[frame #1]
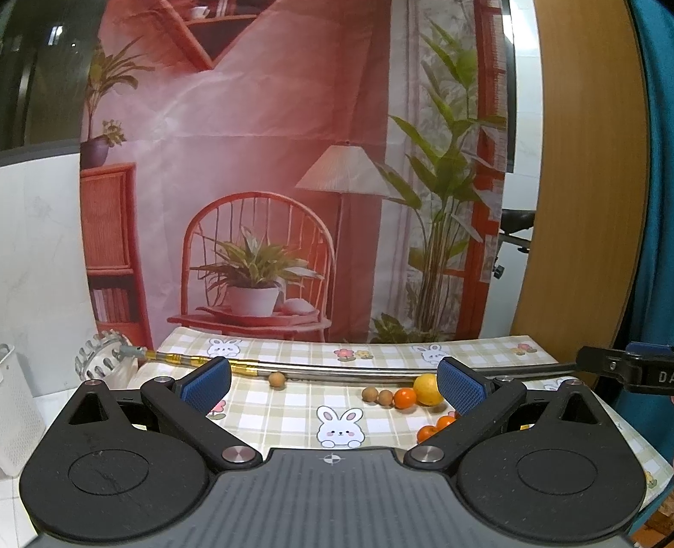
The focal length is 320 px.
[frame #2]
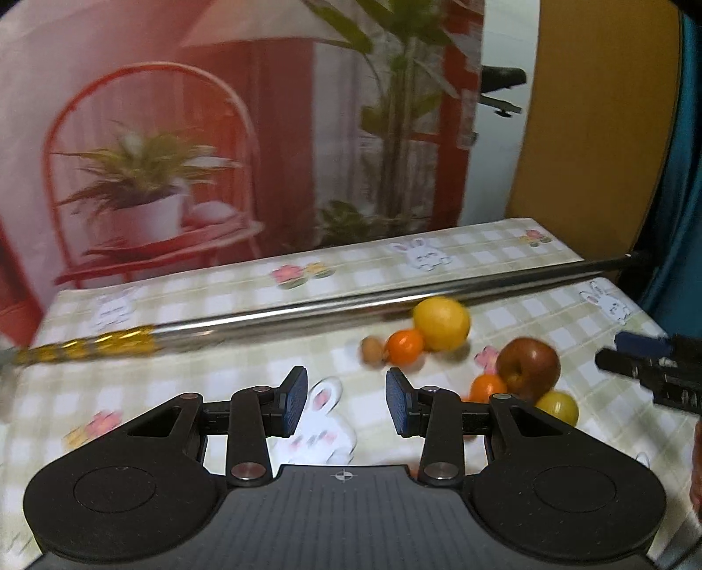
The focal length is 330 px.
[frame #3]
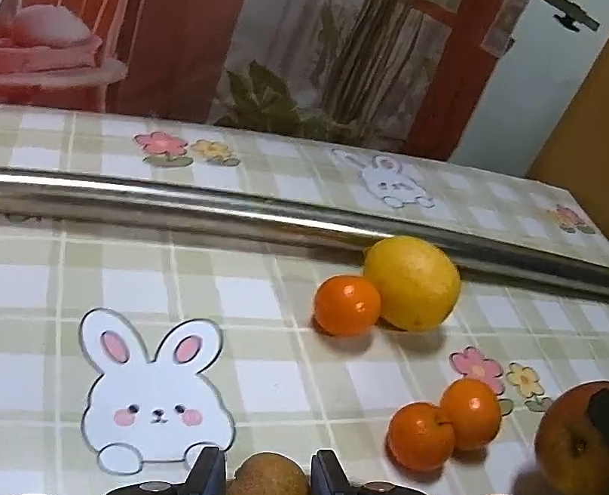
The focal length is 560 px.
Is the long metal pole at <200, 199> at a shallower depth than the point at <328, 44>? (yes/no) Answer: yes
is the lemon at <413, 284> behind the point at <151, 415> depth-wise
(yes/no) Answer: yes
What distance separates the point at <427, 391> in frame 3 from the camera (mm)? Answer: 336
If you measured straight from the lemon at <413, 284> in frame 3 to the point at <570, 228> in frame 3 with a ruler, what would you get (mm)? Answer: 394
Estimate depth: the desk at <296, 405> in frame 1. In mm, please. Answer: 530
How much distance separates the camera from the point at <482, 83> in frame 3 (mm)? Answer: 849
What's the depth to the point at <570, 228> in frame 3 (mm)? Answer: 634
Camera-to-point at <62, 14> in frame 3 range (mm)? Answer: 571
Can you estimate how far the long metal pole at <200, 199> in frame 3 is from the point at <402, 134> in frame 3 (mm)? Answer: 566
